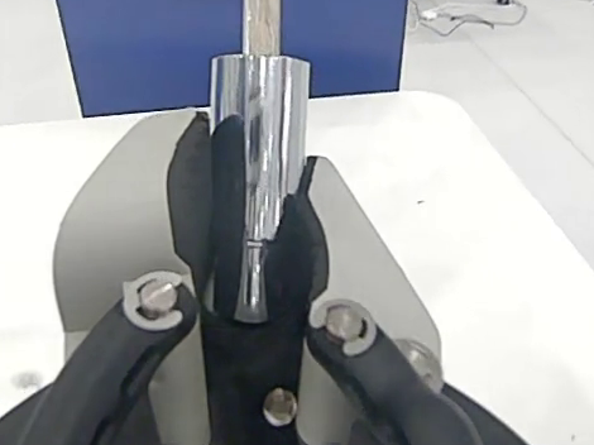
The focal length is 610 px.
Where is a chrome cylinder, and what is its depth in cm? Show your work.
Position in the image: (263, 92)
Edge pixels: (260, 54), (260, 321)
Span in the image = 321 − 54 = 267 px
Real span ≈ 4.8 cm
Distance from the camera = focal length × real span / span in the image = 610 × 4.8 / 267 = 11.0 cm
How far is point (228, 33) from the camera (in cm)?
69.7
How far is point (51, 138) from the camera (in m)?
0.650
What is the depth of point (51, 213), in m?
0.543
